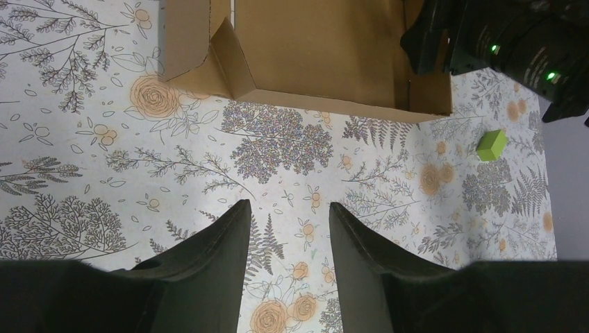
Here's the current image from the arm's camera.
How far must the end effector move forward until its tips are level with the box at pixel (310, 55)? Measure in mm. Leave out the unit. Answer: 237
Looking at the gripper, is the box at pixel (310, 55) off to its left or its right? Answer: right
